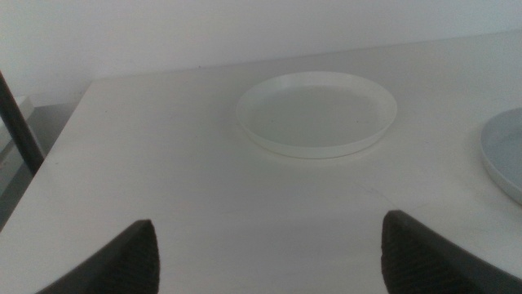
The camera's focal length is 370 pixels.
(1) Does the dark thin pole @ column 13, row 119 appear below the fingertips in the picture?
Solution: no
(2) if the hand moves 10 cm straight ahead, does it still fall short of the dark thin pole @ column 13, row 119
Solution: yes
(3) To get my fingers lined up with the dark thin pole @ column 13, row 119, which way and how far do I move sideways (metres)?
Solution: 0.270 m to the left
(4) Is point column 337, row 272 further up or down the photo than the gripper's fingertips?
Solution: down
